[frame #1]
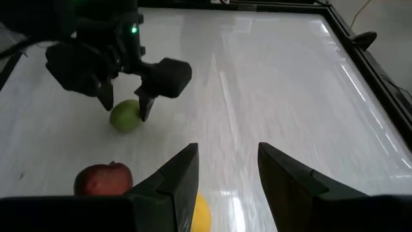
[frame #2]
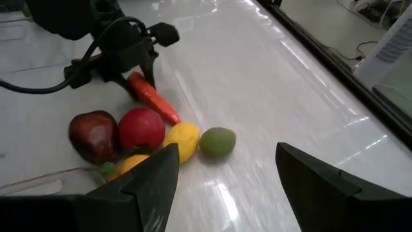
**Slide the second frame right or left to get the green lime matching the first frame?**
left

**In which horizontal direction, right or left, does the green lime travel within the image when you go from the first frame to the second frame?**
right

